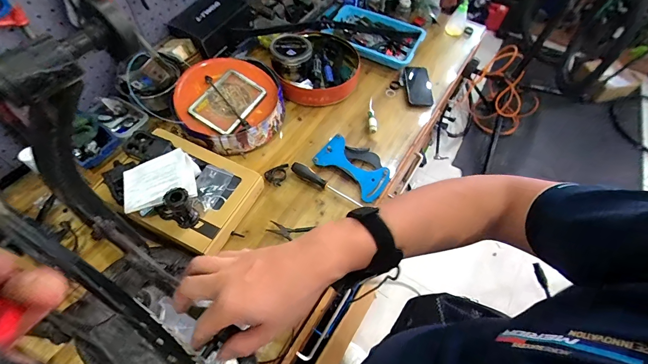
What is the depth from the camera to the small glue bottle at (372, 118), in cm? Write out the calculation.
Edges: (371, 98), (373, 133)
Actual size parallel to the image plane: about 10.5 cm
Size in pixels = sqrt((373 - 371)^2 + (133 - 98)^2) = 35 px
Focal length: about 320 px
Depth = focal length * actual size / size in pixels = 320 * 10.5 / 35 = 96.0 cm
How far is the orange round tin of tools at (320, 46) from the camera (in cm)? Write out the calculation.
Edges: (271, 65), (361, 65)
Actual size parallel to the image plane: about 27.9 cm
Size in pixels = 361 - 271 = 90 px
Depth = focal length * actual size / size in pixels = 320 * 27.9 / 90 = 99.2 cm
